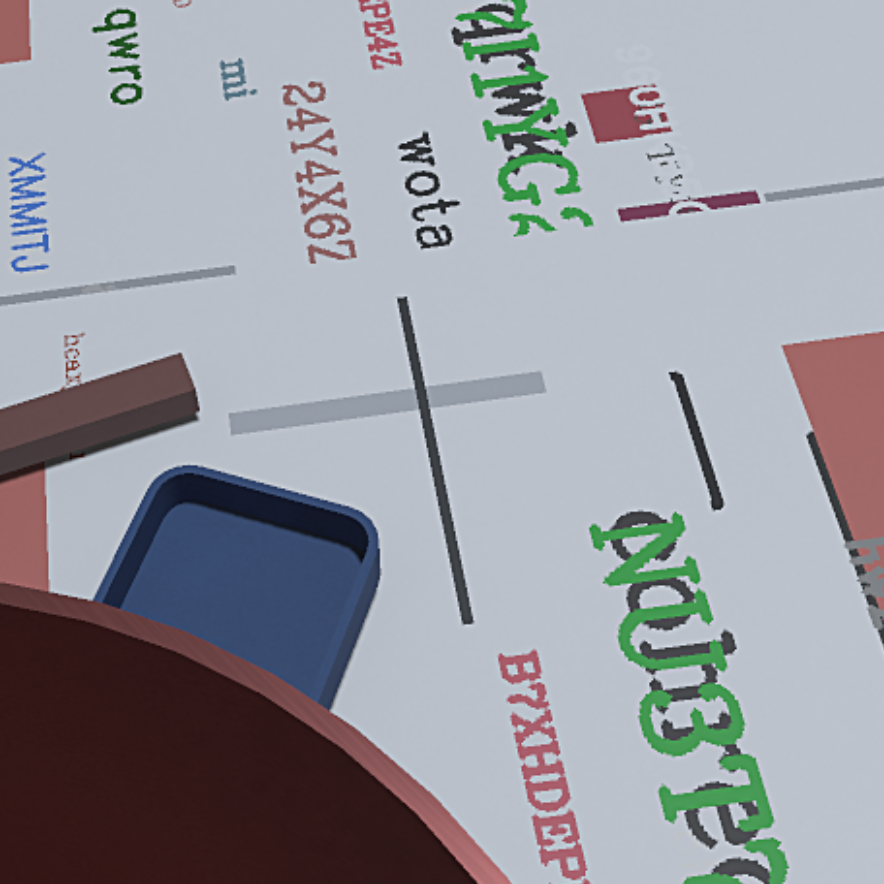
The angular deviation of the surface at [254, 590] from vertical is 90 deg.
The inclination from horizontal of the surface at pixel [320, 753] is 90 deg.
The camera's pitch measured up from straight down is 35 deg.
